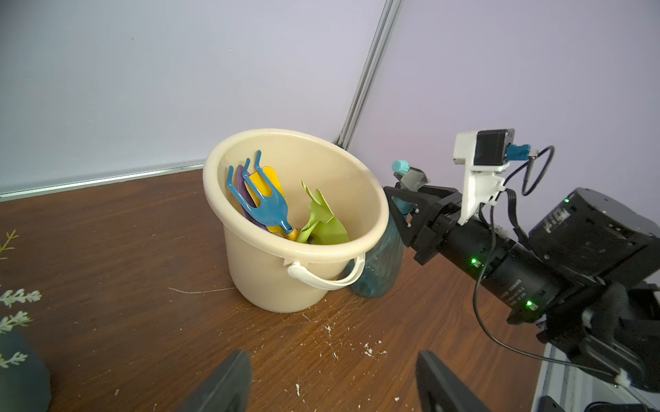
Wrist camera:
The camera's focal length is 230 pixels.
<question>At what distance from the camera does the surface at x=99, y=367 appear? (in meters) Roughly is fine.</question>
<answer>Depth: 0.25 m.</answer>
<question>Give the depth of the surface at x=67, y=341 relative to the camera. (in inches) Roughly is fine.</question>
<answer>Approximately 10 in.</answer>
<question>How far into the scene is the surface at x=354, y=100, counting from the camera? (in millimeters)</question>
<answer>About 759 mm.</answer>
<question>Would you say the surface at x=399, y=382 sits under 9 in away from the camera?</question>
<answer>no</answer>
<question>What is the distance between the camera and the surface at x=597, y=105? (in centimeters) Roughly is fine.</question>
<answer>40 cm.</answer>
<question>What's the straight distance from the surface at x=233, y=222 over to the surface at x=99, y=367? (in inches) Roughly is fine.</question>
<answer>I'd say 9 in.</answer>
